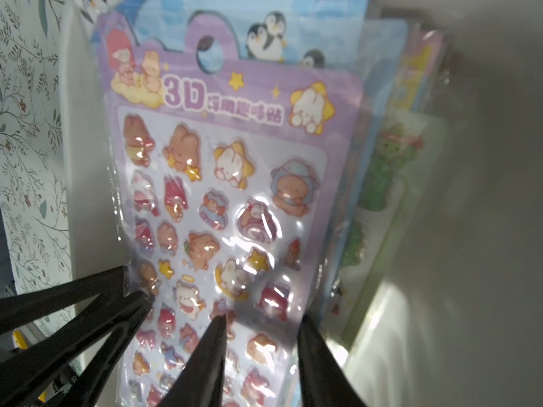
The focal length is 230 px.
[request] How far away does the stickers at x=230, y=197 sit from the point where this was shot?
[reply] About 87 millimeters from the camera.
